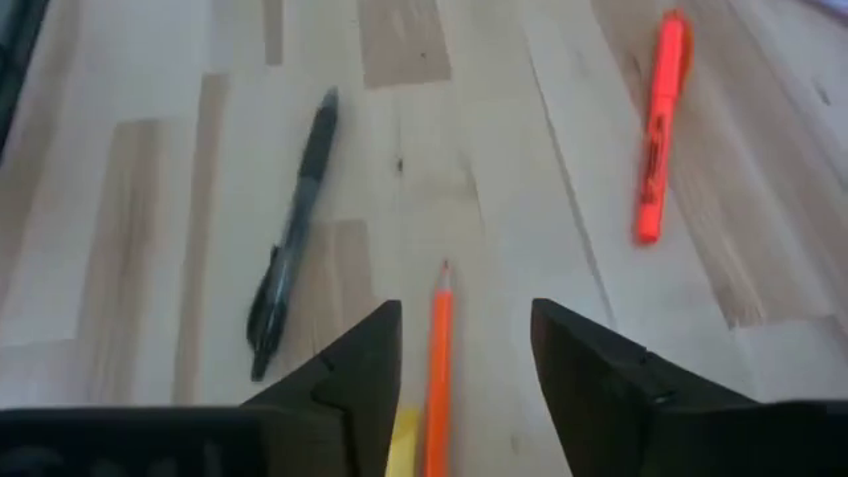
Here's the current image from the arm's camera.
> What left-right shift would put the TCP in line with the orange pencil at pixel column 437, row 358? Use mm. Number only. Count left as positive.
5
> How much more must the gripper move forward for its fingers to be level with the orange pencil at pixel column 437, row 358? Use mm. Number only.
46
